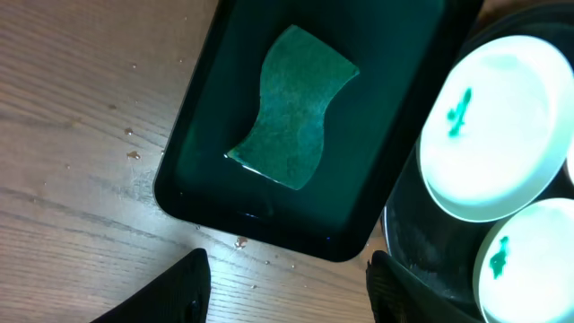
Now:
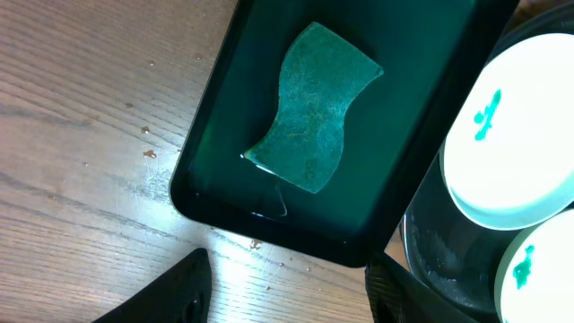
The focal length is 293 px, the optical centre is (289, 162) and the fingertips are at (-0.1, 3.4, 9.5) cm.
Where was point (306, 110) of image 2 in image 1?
[286, 109]
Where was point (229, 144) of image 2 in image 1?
[212, 144]
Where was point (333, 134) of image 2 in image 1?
[313, 132]
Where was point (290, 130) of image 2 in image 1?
[271, 129]
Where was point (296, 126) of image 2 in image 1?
[277, 125]
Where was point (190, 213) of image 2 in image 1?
[176, 212]
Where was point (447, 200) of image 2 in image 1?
[425, 195]
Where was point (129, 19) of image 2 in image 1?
[111, 22]
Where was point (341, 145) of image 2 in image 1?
[321, 143]
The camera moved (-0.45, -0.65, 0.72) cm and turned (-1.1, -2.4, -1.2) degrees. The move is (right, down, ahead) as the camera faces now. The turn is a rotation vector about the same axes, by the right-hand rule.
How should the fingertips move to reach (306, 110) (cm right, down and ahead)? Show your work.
In image 1: (286, 109)
Lens distortion: small
Corrected for the turn = (286, 109) rotated by (1.1, 2.4, 1.2) degrees = (299, 103)
Disparity in x = 299 − 306 = -7 px, too small to triangulate
Estimated depth ≈ 22.5 cm
Right of the camera = (x − centre x) × depth / focal length = (306 − 289) × 22.5 / 293 = 1.3 cm
Down from the camera = (y − centre y) × depth / focal length = (110 − 162) × 22.5 / 293 = -4.0 cm
From the fingertips = (right, down, depth) − fingertips = (1.3, -4.0, 22.5) − (-0.1, 3.4, 9.5) = (1.4, -7.4, 13.0) cm
Is that point where the fingertips would close? no
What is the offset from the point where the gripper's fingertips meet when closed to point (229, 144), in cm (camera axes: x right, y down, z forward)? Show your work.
In image 1: (212, 144)
Lens distortion: small
Corrected for the turn = (212, 144) rotated by (1.1, 2.4, 1.2) degrees = (225, 137)
Disparity in y = 137 − 144 = -7 px, too small to triangulate
Estimated depth ≈ 24.7 cm
Right of the camera = (x − centre x) × depth / focal length = (229 − 289) × 24.7 / 293 = -5.1 cm
Down from the camera = (y − centre y) × depth / focal length = (144 − 162) × 24.7 / 293 = -1.5 cm
From the fingertips = (right, down, depth) − fingertips = (-5.1, -1.5, 24.7) − (-0.1, 3.4, 9.5) = (-5.0, -4.9, 15.2) cm
Is that point where the fingertips would close? no
